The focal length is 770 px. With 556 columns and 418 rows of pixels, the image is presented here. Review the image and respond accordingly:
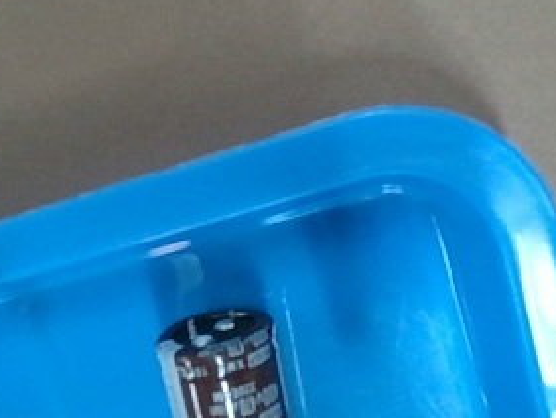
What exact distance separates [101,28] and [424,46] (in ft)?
0.264

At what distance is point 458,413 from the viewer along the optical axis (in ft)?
0.678

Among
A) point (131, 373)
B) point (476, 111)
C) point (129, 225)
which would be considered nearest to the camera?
point (129, 225)

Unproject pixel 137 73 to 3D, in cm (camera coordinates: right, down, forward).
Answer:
(-3.6, -3.4, 19.7)

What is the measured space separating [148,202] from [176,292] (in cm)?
4.3

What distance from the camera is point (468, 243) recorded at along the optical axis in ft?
0.608

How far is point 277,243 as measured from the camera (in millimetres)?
200

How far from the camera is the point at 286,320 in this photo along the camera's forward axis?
204mm

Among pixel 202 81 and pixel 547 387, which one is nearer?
pixel 547 387

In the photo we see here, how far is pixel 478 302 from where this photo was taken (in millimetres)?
194

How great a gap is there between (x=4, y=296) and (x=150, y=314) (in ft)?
0.135

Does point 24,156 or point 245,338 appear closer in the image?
point 245,338

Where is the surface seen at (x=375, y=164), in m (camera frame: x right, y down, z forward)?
(0.020, -0.009, 0.163)

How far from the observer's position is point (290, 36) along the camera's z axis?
0.628ft

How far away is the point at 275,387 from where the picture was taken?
187 mm

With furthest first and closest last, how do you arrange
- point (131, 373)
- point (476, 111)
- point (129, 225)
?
point (131, 373) → point (476, 111) → point (129, 225)

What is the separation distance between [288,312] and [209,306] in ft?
0.070

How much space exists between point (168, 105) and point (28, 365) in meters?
0.085

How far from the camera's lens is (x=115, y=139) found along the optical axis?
201 millimetres

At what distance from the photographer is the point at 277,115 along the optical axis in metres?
0.196

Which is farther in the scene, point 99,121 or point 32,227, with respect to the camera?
point 99,121

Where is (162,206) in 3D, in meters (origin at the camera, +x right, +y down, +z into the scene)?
(-0.026, 0.000, 0.169)

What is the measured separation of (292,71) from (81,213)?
0.063 meters
